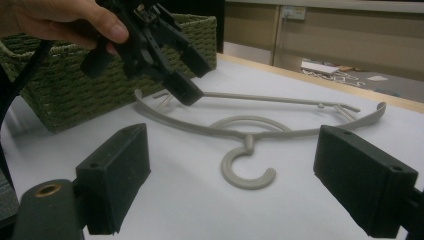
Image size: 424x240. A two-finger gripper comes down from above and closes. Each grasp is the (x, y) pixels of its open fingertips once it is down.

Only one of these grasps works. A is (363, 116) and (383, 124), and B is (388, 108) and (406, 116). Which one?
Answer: A

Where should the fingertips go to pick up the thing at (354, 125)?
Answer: [[354, 113], [392, 128]]

